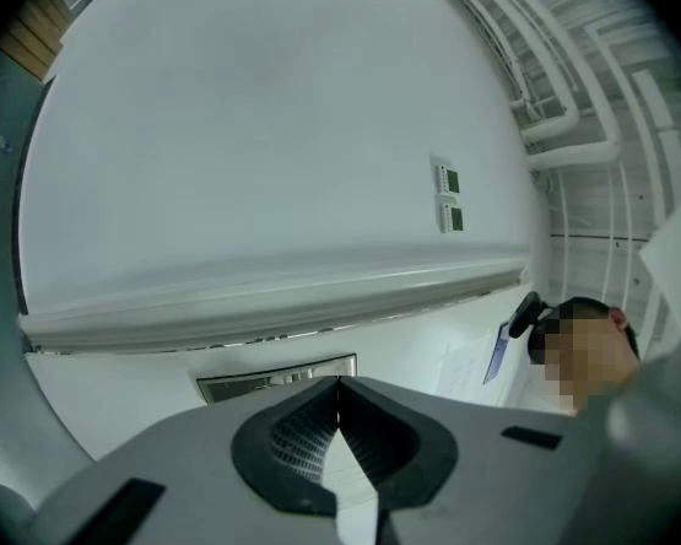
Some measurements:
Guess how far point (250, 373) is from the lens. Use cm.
32.7 cm
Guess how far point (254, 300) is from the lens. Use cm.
33.7 cm
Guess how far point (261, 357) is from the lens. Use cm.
33.2 cm
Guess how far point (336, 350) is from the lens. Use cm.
38.6 cm
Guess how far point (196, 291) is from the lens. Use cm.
30.1 cm
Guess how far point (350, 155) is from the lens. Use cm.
38.0 cm
